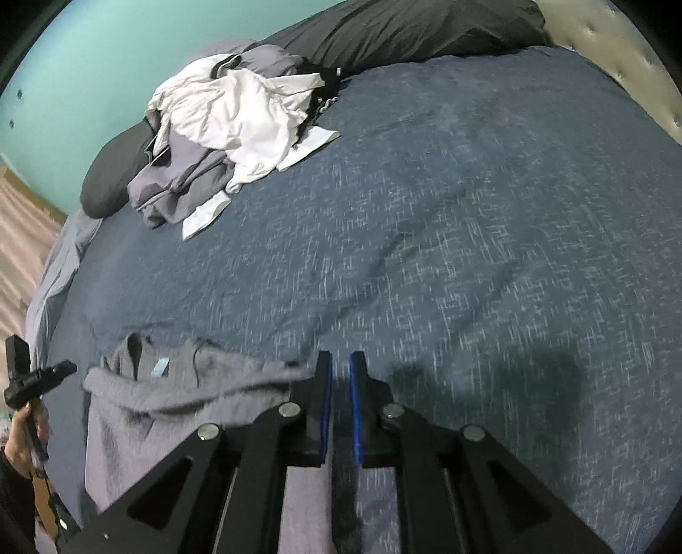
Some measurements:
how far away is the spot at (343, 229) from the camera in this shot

About 25.4 centimeters

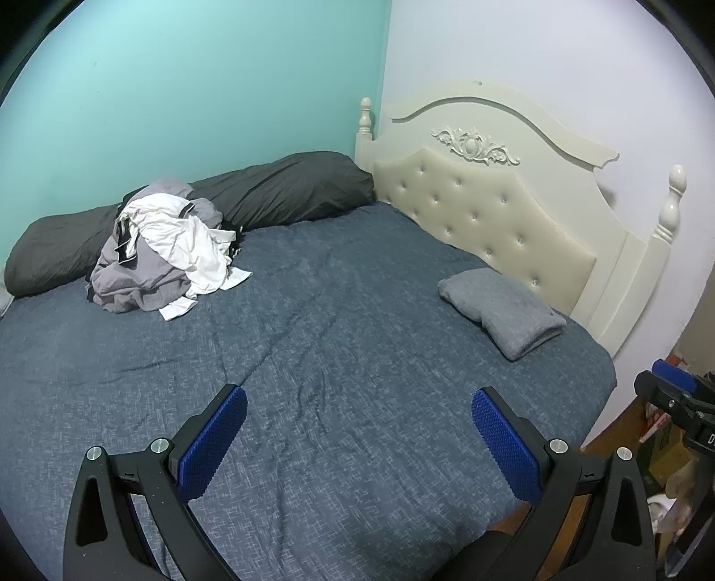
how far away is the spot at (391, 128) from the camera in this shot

About 108.4 centimeters

